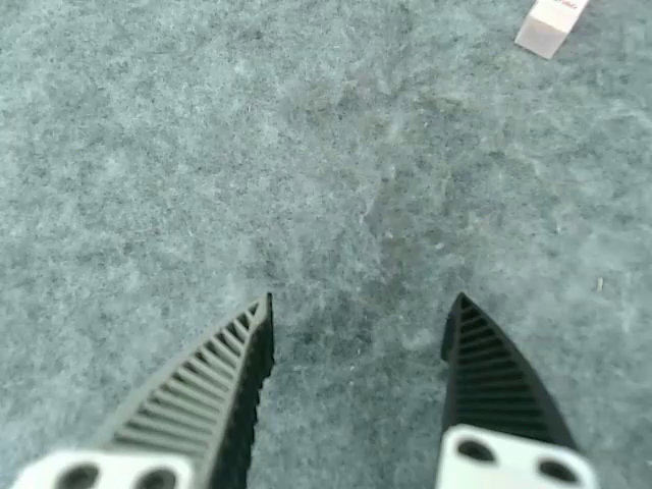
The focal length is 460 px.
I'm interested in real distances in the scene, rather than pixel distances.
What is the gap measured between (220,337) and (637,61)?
163 millimetres

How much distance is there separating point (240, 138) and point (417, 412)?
0.107 m

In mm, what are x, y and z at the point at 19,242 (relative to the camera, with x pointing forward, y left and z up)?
(157, 104, 2)

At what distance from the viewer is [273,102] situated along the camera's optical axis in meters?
0.163

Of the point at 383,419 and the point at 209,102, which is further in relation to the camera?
the point at 209,102

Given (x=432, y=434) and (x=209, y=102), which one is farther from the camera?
(x=209, y=102)

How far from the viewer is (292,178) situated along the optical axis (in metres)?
0.156

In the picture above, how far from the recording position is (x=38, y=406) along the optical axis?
0.145m

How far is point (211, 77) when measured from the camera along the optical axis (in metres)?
0.167

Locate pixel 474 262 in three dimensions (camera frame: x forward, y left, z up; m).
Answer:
(0.145, -0.047, -0.004)

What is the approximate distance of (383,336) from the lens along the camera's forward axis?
0.143 metres

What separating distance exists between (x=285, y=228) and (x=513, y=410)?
0.088m

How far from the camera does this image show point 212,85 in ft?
0.545

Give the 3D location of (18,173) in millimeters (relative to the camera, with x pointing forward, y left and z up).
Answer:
(164, 109, 27)

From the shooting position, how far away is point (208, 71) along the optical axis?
16.7 cm

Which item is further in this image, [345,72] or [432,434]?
[345,72]

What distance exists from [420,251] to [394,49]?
0.241ft

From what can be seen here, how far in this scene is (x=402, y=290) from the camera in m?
0.145

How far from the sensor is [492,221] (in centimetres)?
14.8

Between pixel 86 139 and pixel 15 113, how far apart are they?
0.031 meters

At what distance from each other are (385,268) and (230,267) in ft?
0.166
